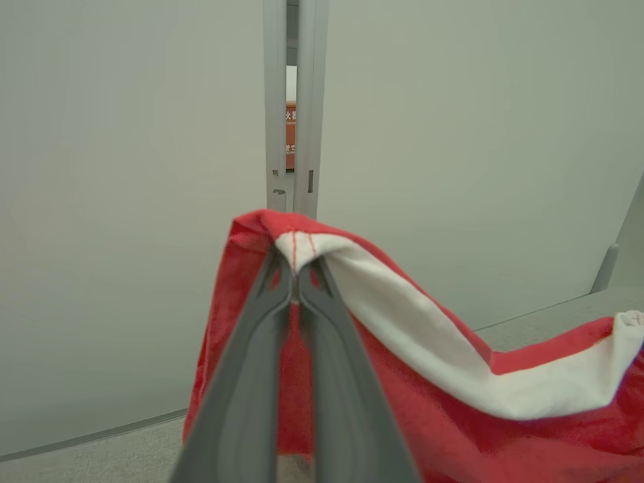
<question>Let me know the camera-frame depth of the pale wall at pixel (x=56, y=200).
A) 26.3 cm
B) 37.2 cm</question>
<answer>B)</answer>
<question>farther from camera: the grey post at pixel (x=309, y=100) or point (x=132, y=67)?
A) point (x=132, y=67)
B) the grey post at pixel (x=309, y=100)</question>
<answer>B)</answer>
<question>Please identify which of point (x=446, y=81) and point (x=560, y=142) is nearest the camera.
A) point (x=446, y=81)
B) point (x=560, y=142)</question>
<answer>A)</answer>
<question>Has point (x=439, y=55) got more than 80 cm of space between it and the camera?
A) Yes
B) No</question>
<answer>B)</answer>
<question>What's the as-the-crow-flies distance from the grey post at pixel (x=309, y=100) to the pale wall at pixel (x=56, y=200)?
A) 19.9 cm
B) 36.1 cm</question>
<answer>B)</answer>
